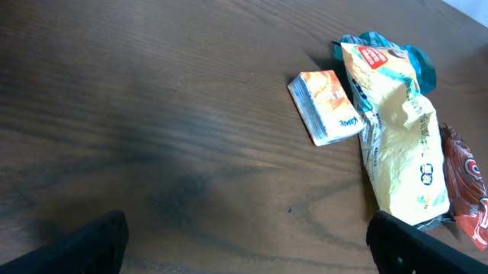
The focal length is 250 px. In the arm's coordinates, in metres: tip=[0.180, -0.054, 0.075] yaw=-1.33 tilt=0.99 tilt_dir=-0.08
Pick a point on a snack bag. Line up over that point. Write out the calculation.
Snack bag: pixel (400, 136)
Spot straight below the gripper: (189, 239)
Error right in the picture ≈ 0.188 m
Error up in the picture ≈ 0.097 m
Picture right, in the arm's axes = (cos(yaw), sin(yaw)) = (cos(-1.33), sin(-1.33)) = (0.238, -0.971)
Picture up, in the arm's axes = (-sin(yaw), cos(yaw)) = (0.971, 0.238)
Move = error right · picture right + error up · picture up = 0.188 · (0.238, -0.971) + 0.097 · (0.971, 0.238) = (0.139, -0.159) m
New position = tip + move = (0.180, -0.054) + (0.139, -0.159) = (0.319, -0.213) m
Distance to move = √(0.139² + (-0.159)²) = 0.211 m
Lined up already (within 0.02 m)? 0.211 ≥ 0.02, so no
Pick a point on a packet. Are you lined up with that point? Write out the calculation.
Packet: pixel (332, 121)
Spot straight below the gripper: (189, 239)
Error right in the picture ≈ 0.119 m
Error up in the picture ≈ 0.107 m
Picture right, in the arm's axes = (cos(yaw), sin(yaw)) = (cos(-1.33), sin(-1.33)) = (0.238, -0.971)
Picture up, in the arm's axes = (-sin(yaw), cos(yaw)) = (0.971, 0.238)
Move = error right · picture right + error up · picture up = 0.119 · (0.238, -0.971) + 0.107 · (0.971, 0.238) = (0.132, -0.090) m
New position = tip + move = (0.180, -0.054) + (0.132, -0.090) = (0.312, -0.144) m
Distance to move = √(0.132² + (-0.090)²) = 0.160 m
Lined up (within 0.02 m)? 0.160 ≥ 0.02, so no
